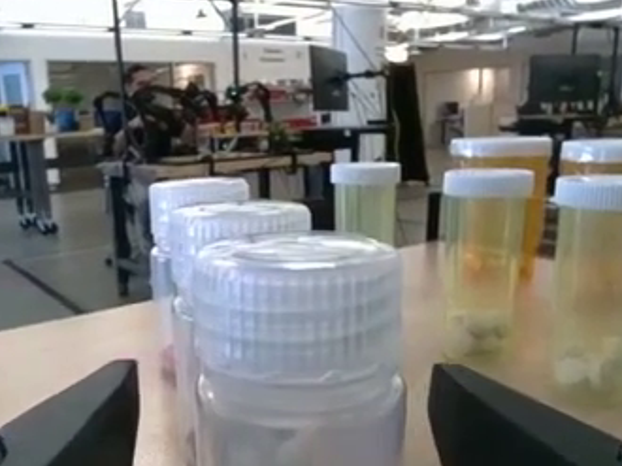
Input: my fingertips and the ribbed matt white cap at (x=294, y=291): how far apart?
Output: 3.2 cm.
